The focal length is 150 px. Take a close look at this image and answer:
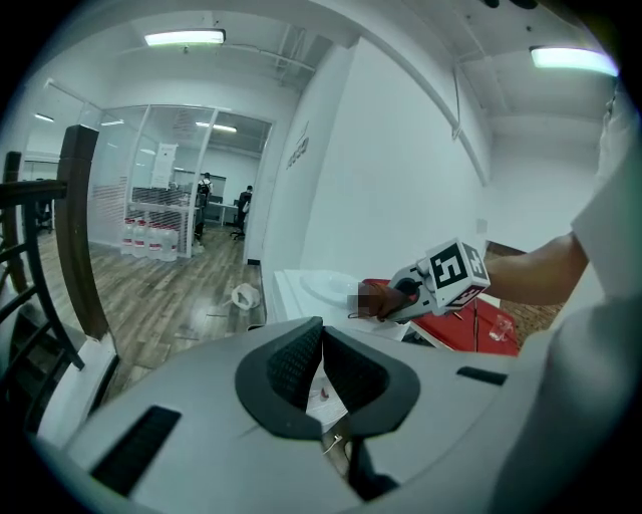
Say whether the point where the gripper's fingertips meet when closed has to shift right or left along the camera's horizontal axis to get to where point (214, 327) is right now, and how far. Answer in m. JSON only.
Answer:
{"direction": "left", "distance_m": 0.890}

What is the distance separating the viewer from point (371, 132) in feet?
1.886

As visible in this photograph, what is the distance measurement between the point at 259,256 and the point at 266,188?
1.115 m

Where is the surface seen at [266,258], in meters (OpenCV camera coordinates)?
(-0.652, 0.075, 1.737)

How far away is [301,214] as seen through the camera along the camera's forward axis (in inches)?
27.89

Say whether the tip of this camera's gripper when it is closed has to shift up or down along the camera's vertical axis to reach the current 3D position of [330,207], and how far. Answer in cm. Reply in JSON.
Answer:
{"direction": "up", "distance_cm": 24.2}

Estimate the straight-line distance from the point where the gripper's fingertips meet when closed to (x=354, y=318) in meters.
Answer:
0.199

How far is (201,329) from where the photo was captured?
0.944 m

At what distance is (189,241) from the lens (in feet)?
6.419

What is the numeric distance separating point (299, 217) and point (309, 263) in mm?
239

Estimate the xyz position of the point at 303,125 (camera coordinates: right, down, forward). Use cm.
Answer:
(-15.4, -109.4, 108.4)

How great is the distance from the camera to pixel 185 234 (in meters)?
1.906

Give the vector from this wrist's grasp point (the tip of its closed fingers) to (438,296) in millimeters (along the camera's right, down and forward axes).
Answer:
(166, 13, 77)

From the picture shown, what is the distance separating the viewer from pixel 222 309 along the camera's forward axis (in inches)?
49.32

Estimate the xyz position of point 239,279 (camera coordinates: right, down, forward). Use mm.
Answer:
(-1100, 368, 1872)

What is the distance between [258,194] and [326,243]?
1995mm

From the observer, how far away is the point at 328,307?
29.7 centimetres

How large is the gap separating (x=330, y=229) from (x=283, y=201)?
739mm

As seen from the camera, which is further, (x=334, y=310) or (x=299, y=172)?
(x=299, y=172)

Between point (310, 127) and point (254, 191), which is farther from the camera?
point (254, 191)

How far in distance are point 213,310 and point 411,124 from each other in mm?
2003

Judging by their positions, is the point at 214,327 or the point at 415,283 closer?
the point at 415,283

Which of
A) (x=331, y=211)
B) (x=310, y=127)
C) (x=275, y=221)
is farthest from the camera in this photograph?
(x=275, y=221)

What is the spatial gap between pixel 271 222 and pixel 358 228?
4.294 ft

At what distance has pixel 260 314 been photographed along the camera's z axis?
1369mm

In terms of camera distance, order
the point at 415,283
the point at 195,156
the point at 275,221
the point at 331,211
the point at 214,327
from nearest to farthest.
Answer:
1. the point at 415,283
2. the point at 331,211
3. the point at 214,327
4. the point at 275,221
5. the point at 195,156

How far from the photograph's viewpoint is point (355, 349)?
0.228ft
